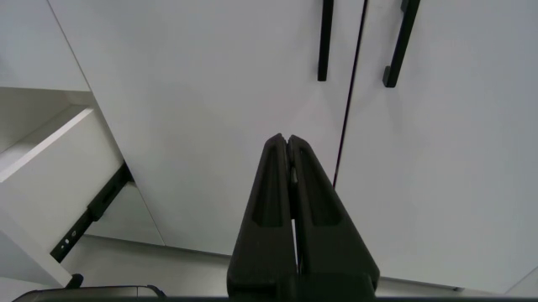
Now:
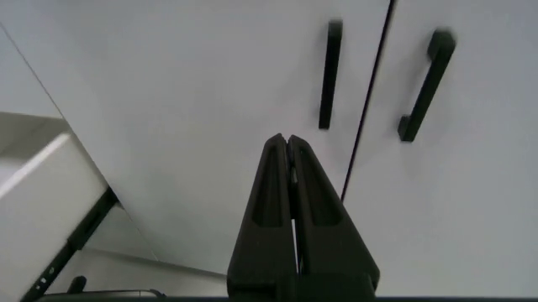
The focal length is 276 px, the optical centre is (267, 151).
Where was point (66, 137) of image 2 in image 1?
[90, 111]
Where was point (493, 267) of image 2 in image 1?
[475, 218]
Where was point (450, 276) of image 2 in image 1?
[439, 233]
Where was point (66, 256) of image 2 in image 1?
[86, 222]
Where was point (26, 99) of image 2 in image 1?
[58, 72]
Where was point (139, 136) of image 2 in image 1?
[159, 103]
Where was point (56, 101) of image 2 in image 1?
[86, 73]
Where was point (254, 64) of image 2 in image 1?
[263, 25]
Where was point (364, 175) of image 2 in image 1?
[357, 128]
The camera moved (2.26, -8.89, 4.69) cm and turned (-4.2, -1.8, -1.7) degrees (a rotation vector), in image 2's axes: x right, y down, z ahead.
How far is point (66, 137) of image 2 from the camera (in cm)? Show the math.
Match in image 1: (90, 111)
Lens distortion: small
Without the rotation = (90, 111) rotated by (4.2, 1.8, 1.7) degrees = (101, 86)
Disparity in y = 86 - 137 = -51 px
Pixels from centre = 86 - 151 = -65 px
Depth = (focal length * move down - pixels from centre * move ahead) / disparity = (276 * (-8.89) - (-65) * 4.69) / (-51) = (-2453.64 - (-304.85)) / (-51) = -2148.79 / (-51) = 42.1 cm
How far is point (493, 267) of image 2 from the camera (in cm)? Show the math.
Match in image 1: (475, 218)
Lens distortion: small
Without the rotation = (475, 218) rotated by (4.2, 1.8, 1.7) degrees = (484, 205)
Disparity in y = 205 - 267 = -62 px
Pixels from centre = 205 - 151 = 54 px
Depth = (focal length * move down - pixels from centre * move ahead) / disparity = (276 * (-8.89) - 54 * 4.69) / (-62) = (-2453.64 - 253.26) / (-62) = -2706.9 / (-62) = 43.7 cm
